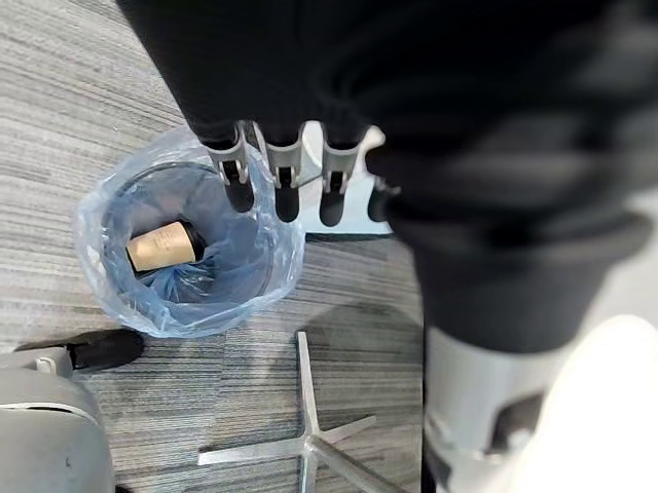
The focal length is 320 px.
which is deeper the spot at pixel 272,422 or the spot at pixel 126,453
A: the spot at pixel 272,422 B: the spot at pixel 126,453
A
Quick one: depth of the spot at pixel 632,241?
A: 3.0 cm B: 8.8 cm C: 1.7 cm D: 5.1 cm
D
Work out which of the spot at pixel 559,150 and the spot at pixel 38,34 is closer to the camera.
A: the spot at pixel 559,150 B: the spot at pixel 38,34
A
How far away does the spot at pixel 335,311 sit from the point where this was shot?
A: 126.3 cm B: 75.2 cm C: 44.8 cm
B
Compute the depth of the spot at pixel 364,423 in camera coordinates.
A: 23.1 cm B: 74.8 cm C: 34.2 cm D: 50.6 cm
B
